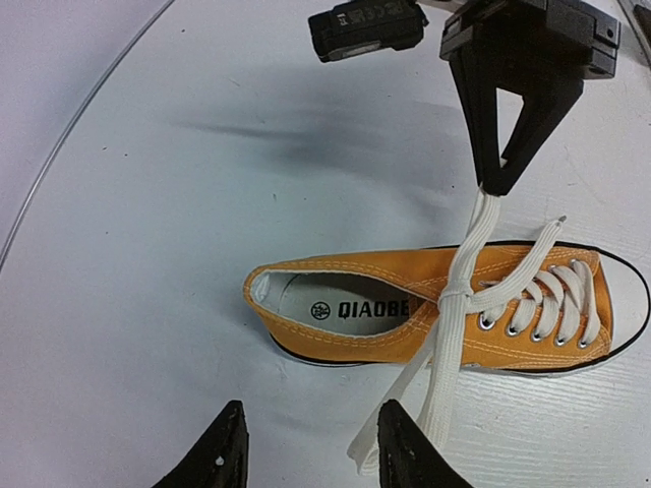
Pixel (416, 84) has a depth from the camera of 28.4 cm.
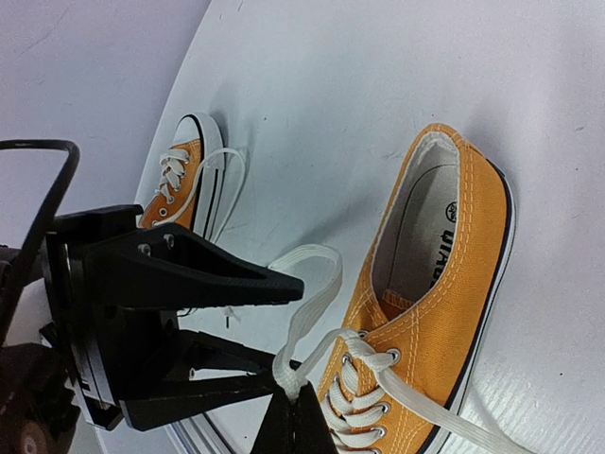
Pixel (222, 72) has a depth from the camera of 41.4 cm.
